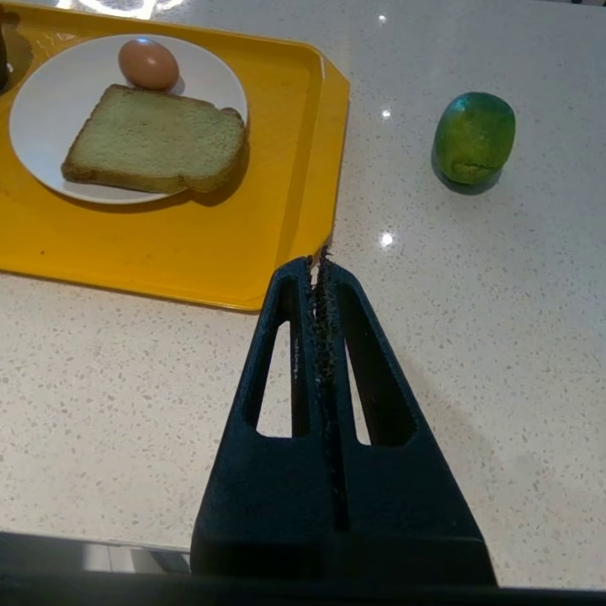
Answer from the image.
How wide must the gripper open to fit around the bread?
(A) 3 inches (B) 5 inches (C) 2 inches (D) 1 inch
(B) 5 inches
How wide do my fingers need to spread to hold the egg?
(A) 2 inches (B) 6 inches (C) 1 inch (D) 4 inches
(A) 2 inches
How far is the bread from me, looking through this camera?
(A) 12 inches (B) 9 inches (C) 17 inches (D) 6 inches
(C) 17 inches
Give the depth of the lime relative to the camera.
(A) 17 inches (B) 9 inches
(A) 17 inches
